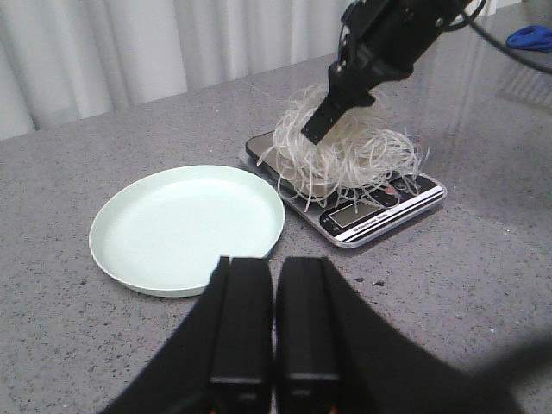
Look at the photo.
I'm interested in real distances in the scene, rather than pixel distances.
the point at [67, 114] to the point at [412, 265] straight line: 54.8 centimeters
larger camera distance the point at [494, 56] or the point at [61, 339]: The point at [494, 56]
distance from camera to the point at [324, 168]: 40.1 centimeters
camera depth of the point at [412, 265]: 37.8 centimeters
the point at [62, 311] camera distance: 34.7 centimeters
